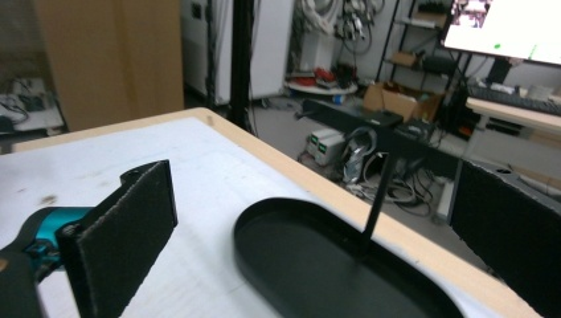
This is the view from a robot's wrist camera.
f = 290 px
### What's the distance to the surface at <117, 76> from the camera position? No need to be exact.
1.8 meters

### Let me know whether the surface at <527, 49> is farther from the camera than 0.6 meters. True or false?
true

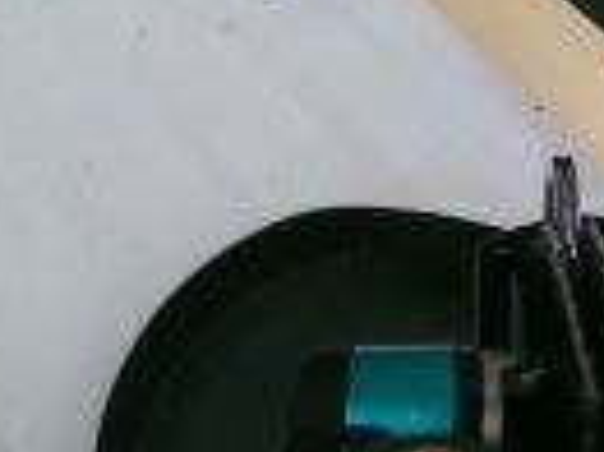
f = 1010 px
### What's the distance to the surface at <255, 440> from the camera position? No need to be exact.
0.3 meters

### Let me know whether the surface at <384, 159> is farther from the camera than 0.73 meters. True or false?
false

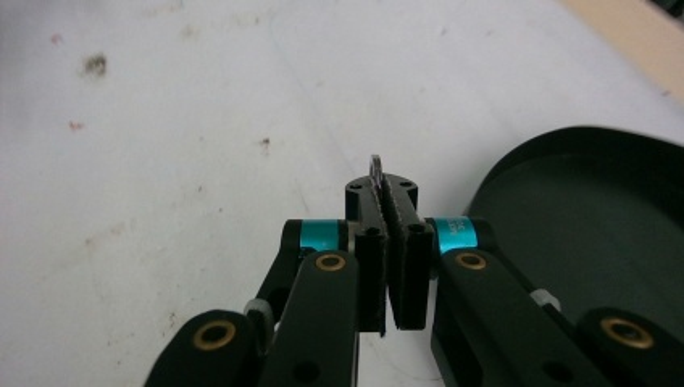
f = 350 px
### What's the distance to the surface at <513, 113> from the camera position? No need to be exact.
0.2 meters

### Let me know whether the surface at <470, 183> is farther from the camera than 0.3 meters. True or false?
false

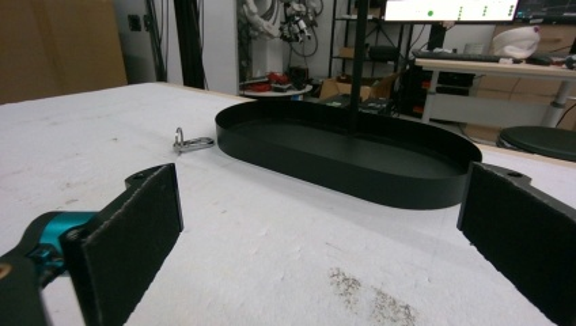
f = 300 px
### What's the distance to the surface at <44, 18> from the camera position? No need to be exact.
1.6 meters

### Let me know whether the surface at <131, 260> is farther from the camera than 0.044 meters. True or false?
true

